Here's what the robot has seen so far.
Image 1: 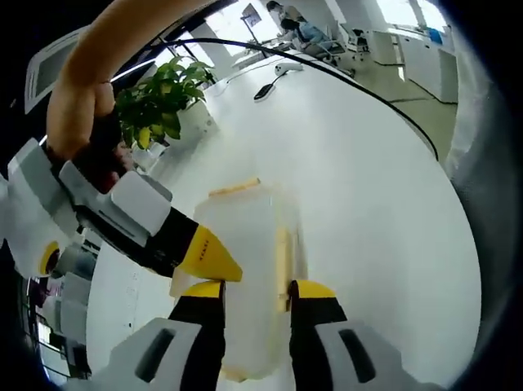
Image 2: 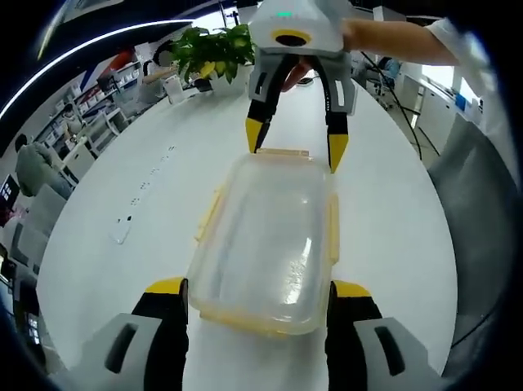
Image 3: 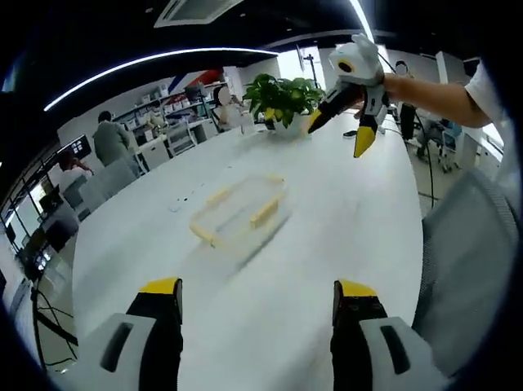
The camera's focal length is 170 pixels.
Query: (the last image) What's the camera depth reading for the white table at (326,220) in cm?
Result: 31.9
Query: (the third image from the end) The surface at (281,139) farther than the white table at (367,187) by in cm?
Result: 13.4
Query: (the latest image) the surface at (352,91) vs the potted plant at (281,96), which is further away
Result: potted plant at (281,96)
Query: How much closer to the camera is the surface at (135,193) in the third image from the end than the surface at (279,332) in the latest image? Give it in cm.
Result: 10.6
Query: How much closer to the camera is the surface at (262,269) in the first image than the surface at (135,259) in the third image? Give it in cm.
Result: 19.7
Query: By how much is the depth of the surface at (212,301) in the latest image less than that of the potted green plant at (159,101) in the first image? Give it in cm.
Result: 14.4
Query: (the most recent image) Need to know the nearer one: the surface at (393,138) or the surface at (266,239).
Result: surface at (266,239)
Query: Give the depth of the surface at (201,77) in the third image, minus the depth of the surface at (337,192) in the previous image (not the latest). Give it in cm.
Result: 484.2
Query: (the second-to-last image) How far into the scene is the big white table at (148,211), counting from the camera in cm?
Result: 26.8
